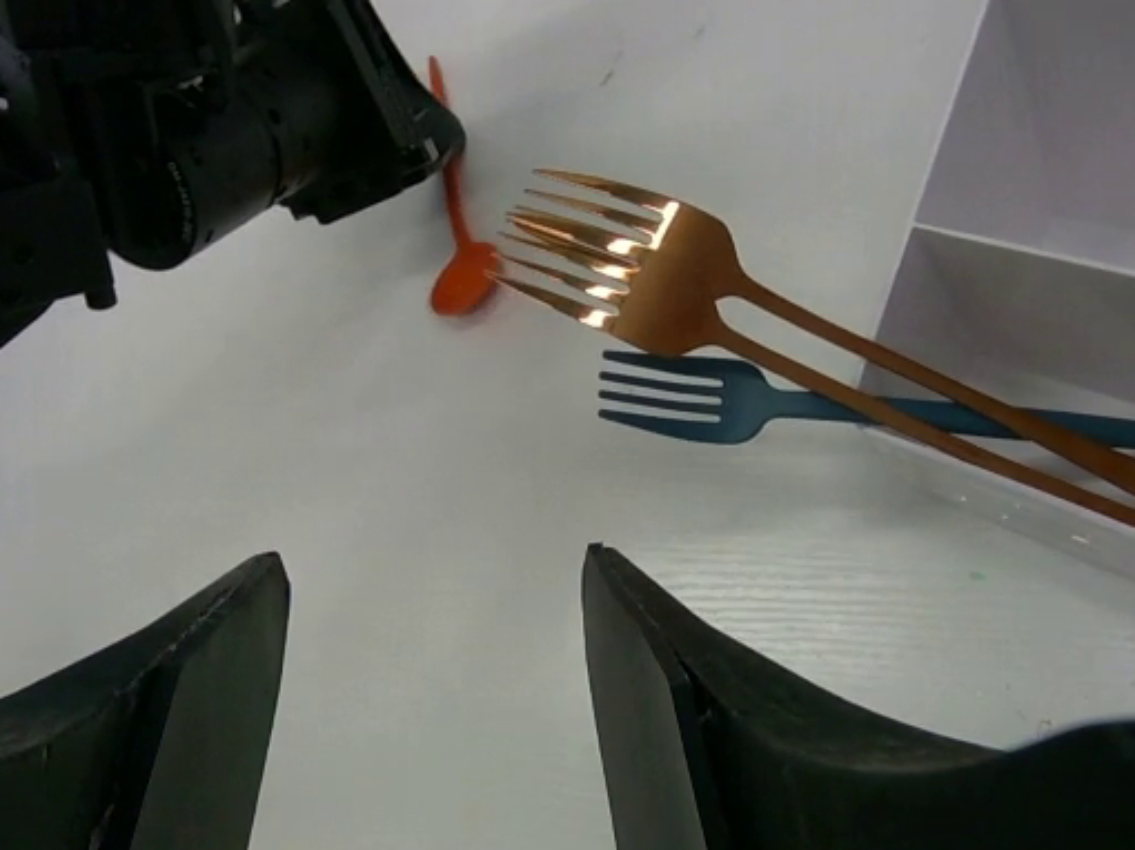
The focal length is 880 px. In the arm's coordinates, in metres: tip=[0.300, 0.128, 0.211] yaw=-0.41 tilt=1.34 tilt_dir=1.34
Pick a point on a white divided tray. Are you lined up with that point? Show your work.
White divided tray: at (1031, 290)
Spot straight below the gripper: (800, 689)
Offset right in the picture ≈ 0.093 m
Offset up in the picture ≈ 0.077 m
Picture right, in the arm's axes = (cos(yaw), sin(yaw)) = (cos(-0.41), sin(-0.41)) = (0.917, -0.399)
Picture up, in the arm's axes = (-sin(yaw), cos(yaw)) = (0.399, 0.917)
Move = offset right * picture right + offset up * picture up = 0.093 * (0.917, -0.399) + 0.077 * (0.399, 0.917) = (0.116, 0.034) m
New position = tip + move = (0.300, 0.128) + (0.116, 0.034) = (0.416, 0.162) m
Length of the move = sqrt(0.116^2 + 0.034^2) = 0.121 m
Lined up (within 0.02 m)? 0.121 >= 0.02, so no
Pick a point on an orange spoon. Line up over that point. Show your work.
Orange spoon: at (464, 285)
Spot straight below the gripper: (800, 689)
Offset right in the picture ≈ -0.121 m
Offset up in the picture ≈ 0.197 m
Picture right, in the arm's axes = (cos(yaw), sin(yaw)) = (cos(-0.41), sin(-0.41)) = (0.917, -0.399)
Picture up, in the arm's axes = (-sin(yaw), cos(yaw)) = (0.399, 0.917)
Move = offset right * picture right + offset up * picture up = -0.121 * (0.917, -0.399) + 0.197 * (0.399, 0.917) = (-0.032, 0.229) m
New position = tip + move = (0.300, 0.128) + (-0.032, 0.229) = (0.268, 0.357) m
Length of the move = sqrt((-0.032)^2 + 0.229^2) = 0.231 m
Lined up before the move (within 0.02 m)? 0.231 >= 0.02, so no
